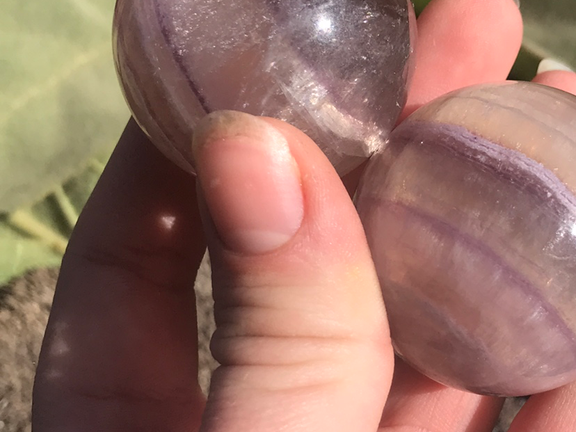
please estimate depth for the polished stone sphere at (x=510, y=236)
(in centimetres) 14.7 centimeters from the camera.
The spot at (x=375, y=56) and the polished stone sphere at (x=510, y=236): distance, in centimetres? Somewhere around 3.0 centimeters.
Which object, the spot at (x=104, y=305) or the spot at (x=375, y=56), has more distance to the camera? My answer is the spot at (x=104, y=305).
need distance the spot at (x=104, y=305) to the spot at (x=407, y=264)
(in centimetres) ~5.9 centimeters
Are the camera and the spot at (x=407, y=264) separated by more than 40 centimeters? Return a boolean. false
